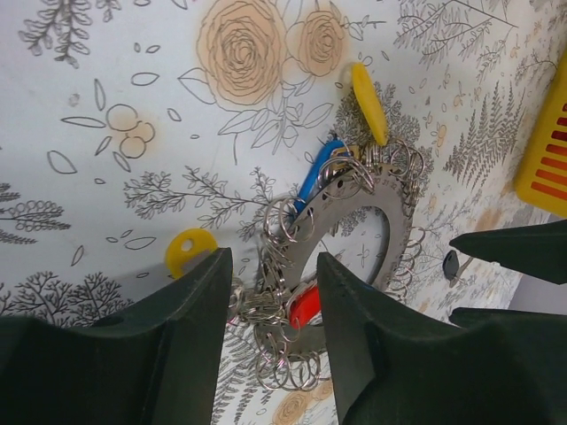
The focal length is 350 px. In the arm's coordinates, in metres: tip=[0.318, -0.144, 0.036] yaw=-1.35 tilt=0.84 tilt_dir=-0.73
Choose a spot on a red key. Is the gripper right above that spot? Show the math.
Red key: at (304, 306)
Going straight down, the gripper lands at: (245, 241)
Gap right in the picture ~ 0.034 m
Gap up in the picture ~ -0.053 m
Picture right, in the arm's axes = (cos(yaw), sin(yaw)) = (cos(-1.35), sin(-1.35)) = (0.219, -0.976)
Picture up, in the arm's axes = (-sin(yaw), cos(yaw)) = (0.976, 0.219)
Move = gap right * picture right + gap up * picture up = 0.034 * (0.219, -0.976) + (-0.053) * (0.976, 0.219) = (-0.044, -0.045) m
Target = tip + move = (0.318, -0.144) + (-0.044, -0.045) = (0.274, -0.189) m
Distance to move = sqrt((-0.044)**2 + (-0.045)**2) = 0.063 m
Lined up (within 0.02 m)? 0.063 >= 0.02, so no
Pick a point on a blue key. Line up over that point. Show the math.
Blue key: at (314, 171)
Going straight down, the gripper lands at: (245, 241)
Gap right in the picture ~ 0.040 m
Gap up in the picture ~ 0.027 m
Picture right, in the arm's axes = (cos(yaw), sin(yaw)) = (cos(-1.35), sin(-1.35)) = (0.219, -0.976)
Picture up, in the arm's axes = (-sin(yaw), cos(yaw)) = (0.976, 0.219)
Move = gap right * picture right + gap up * picture up = 0.040 * (0.219, -0.976) + 0.027 * (0.976, 0.219) = (0.035, -0.033) m
Target = tip + move = (0.318, -0.144) + (0.035, -0.033) = (0.353, -0.177) m
Distance to move = sqrt(0.035**2 + (-0.033)**2) = 0.048 m
Lined up before moving (within 0.02 m)? 0.048 >= 0.02, so no
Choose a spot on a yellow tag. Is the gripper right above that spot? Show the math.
Yellow tag: at (368, 102)
Going straight down, the gripper lands at: (245, 241)
Gap right in the picture ~ 0.068 m
Gap up in the picture ~ 0.058 m
Picture right, in the arm's axes = (cos(yaw), sin(yaw)) = (cos(-1.35), sin(-1.35)) = (0.219, -0.976)
Picture up, in the arm's axes = (-sin(yaw), cos(yaw)) = (0.976, 0.219)
Move = gap right * picture right + gap up * picture up = 0.068 * (0.219, -0.976) + 0.058 * (0.976, 0.219) = (0.071, -0.054) m
Target = tip + move = (0.318, -0.144) + (0.071, -0.054) = (0.389, -0.198) m
Distance to move = sqrt(0.071**2 + (-0.054)**2) = 0.089 m
Lined up (within 0.02 m)? 0.089 >= 0.02, so no
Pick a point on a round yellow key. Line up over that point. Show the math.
Round yellow key: at (189, 251)
Going straight down, the gripper lands at: (245, 241)
Gap right in the picture ~ -0.029 m
Gap up in the picture ~ 0.005 m (measured in the arm's xy plane; from this camera angle, the point appears below the landing spot)
Picture right, in the arm's axes = (cos(yaw), sin(yaw)) = (cos(-1.35), sin(-1.35)) = (0.219, -0.976)
Picture up, in the arm's axes = (-sin(yaw), cos(yaw)) = (0.976, 0.219)
Move = gap right * picture right + gap up * picture up = -0.029 * (0.219, -0.976) + 0.005 * (0.976, 0.219) = (-0.001, 0.029) m
Target = tip + move = (0.318, -0.144) + (-0.001, 0.029) = (0.317, -0.115) m
Distance to move = sqrt((-0.001)**2 + 0.029**2) = 0.029 m
Lined up before moving (within 0.02 m)? 0.029 >= 0.02, so no
